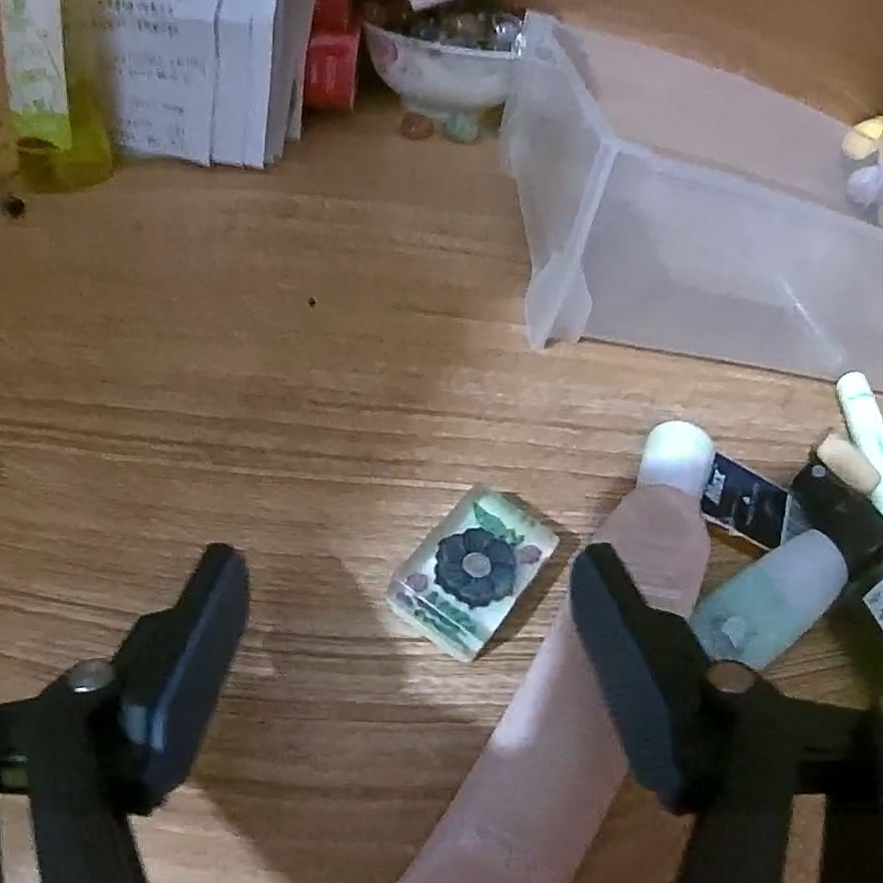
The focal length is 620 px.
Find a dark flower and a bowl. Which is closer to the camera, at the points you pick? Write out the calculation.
Dark flower: at (472, 571), depth: about 13.6 cm
Bowl: at (440, 80), depth: about 28.6 cm
Depths: 13.6 < 28.6
Answer: dark flower
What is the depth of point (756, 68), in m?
0.350
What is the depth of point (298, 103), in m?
0.276
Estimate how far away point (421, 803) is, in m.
0.107
